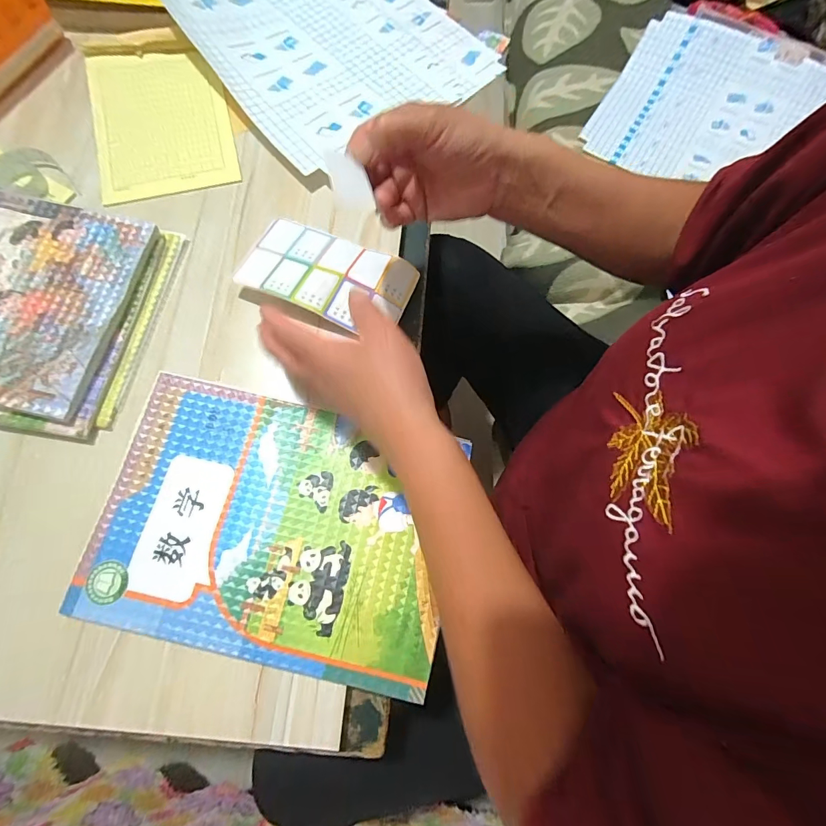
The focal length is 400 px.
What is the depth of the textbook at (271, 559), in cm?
29.4
